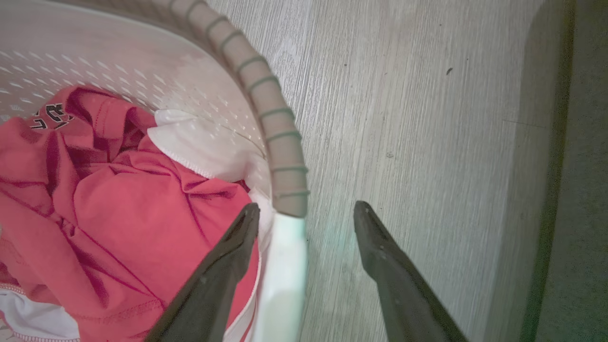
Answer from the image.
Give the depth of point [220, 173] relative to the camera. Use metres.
Somewhere near 0.174 metres.
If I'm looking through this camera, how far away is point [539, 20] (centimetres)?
I'd say 19.9 centimetres.
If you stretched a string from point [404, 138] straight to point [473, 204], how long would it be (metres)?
Around 0.079 metres, point to point.
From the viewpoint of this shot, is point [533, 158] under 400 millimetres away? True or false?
True.
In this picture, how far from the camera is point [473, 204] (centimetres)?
About 19.4 centimetres from the camera.
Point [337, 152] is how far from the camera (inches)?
Looks like 8.2 inches.
